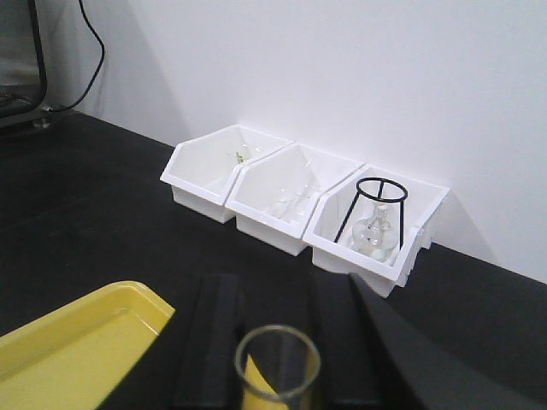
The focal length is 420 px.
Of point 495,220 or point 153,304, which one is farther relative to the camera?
point 495,220

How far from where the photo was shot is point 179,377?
79mm

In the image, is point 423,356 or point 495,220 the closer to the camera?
point 423,356

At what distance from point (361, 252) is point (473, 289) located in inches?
7.12

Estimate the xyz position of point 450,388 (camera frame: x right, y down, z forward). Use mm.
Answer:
(28, 31, 68)

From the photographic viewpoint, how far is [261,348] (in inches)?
3.84

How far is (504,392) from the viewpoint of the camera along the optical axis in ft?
0.224

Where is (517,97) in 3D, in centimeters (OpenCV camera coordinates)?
(36.6, -14.2, 64.3)

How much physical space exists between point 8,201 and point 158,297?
441 mm

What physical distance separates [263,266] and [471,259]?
37.5 centimetres

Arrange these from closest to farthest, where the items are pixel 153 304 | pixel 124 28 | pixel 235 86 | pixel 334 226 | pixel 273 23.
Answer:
pixel 153 304, pixel 334 226, pixel 273 23, pixel 235 86, pixel 124 28

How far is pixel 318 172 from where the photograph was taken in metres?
0.871

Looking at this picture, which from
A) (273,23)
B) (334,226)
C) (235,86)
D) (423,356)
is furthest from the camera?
(235,86)

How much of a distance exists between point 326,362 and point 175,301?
21.42 inches

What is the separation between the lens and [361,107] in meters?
0.784

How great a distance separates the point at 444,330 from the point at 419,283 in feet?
0.330

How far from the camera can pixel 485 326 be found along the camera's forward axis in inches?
23.86

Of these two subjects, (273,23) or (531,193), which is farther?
(273,23)

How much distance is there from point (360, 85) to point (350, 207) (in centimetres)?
23.8

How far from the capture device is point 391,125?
0.765 m

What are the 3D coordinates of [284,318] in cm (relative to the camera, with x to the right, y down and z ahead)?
(1.4, 17.4, 58.4)

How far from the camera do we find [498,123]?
669mm

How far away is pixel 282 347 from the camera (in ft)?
0.317
